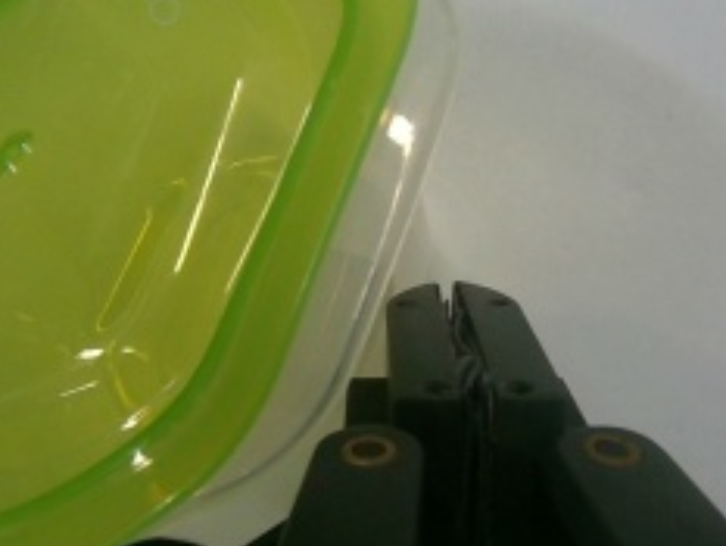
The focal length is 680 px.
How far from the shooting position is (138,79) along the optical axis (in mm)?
175

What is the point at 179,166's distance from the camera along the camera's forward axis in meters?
0.163

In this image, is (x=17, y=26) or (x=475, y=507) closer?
(x=475, y=507)

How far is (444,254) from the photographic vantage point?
132 mm

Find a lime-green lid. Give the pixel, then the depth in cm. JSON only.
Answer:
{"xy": [54, 276], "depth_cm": 16.0}

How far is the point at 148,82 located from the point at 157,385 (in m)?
0.081

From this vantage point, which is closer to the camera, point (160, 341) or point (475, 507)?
point (475, 507)

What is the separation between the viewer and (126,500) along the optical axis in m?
0.122

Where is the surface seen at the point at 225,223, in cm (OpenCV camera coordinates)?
(-3.0, -1.1, 15.0)

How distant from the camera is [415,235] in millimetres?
133

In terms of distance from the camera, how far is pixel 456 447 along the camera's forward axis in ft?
0.252

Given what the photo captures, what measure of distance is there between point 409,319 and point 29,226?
0.377 feet

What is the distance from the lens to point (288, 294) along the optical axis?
0.422 feet

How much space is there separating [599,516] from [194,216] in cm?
11.6

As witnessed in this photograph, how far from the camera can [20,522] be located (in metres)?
0.127

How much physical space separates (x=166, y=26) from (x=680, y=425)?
15.2cm

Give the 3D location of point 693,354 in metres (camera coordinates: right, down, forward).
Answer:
(0.055, 0.014, 0.110)

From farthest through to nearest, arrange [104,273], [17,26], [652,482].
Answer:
[17,26] > [104,273] > [652,482]
